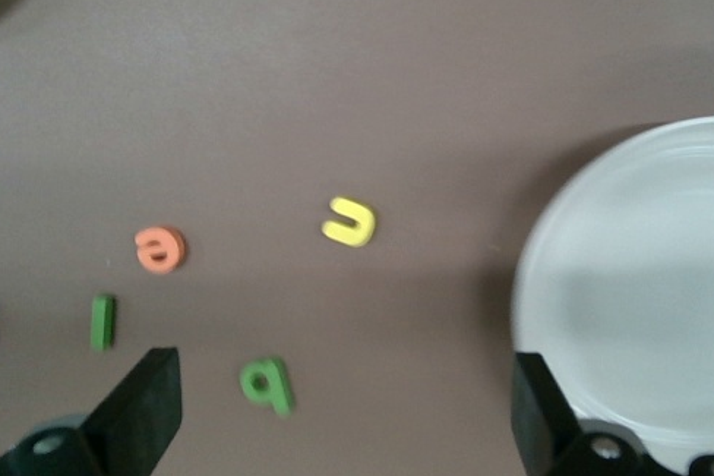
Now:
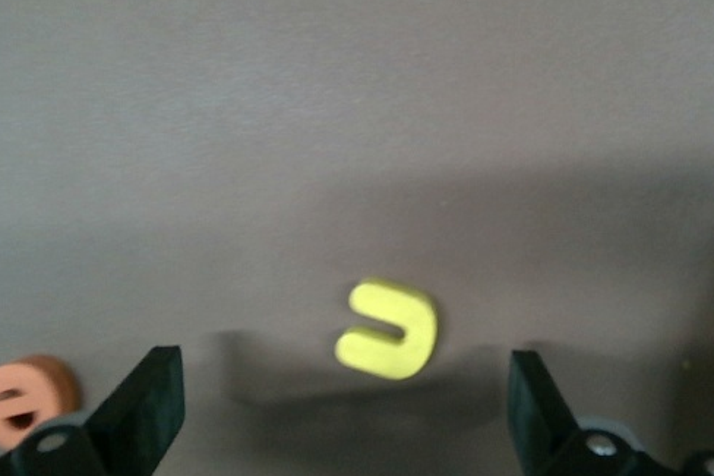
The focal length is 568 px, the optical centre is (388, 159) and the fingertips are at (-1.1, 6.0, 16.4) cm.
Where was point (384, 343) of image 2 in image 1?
[347, 228]
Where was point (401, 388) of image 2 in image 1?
[356, 251]
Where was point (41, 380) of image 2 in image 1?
[168, 236]
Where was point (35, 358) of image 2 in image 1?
[164, 225]
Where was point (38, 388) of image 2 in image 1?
[167, 241]
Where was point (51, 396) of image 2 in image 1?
[174, 245]
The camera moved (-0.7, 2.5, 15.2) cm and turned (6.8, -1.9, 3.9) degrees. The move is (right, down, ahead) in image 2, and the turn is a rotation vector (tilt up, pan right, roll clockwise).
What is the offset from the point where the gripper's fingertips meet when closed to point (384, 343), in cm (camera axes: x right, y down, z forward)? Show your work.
In image 1: (347, 228)
Lens distortion: too large to triangulate
Depth ~ 15.5 cm
Right of the camera = (x - centre x) * depth / focal length = (384 - 388) * 15.5 / 568 = -0.1 cm
Down from the camera = (y - centre y) * depth / focal length = (343 - 159) * 15.5 / 568 = 5.0 cm
From the fingertips = (right, down, depth) - fingertips = (-0.1, 5.0, 15.5) - (-1.1, 6.0, 16.4) = (1.0, -1.0, -0.9) cm
Between the fingers? maybe
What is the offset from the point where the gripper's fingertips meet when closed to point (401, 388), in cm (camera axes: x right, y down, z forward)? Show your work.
In image 1: (356, 251)
Lens distortion: small
Corrected for the turn = (356, 251) rotated by (-6.8, 1.9, -3.9) degrees = (383, 323)
Shift in y = 323 - 388 = -65 px
Pixels from centre = 323 - 159 = 164 px
Depth = (focal length * move down - pixels from centre * move ahead) / shift = (568 * 2.5 - 164 * 15.2) / (-65) = (1420 - 2492.8) / (-65) = -1072.8 / (-65) = 16.5 cm
Right of the camera = (x - centre x) * depth / focal length = (401 - 388) * 16.5 / 568 = 0.4 cm
Down from the camera = (y - centre y) * depth / focal length = (388 - 159) * 16.5 / 568 = 6.7 cm
From the fingertips = (right, down, depth) - fingertips = (0.4, 6.7, 16.5) - (-1.1, 6.0, 16.4) = (1.5, 0.7, 0.1) cm
Between the fingers? yes
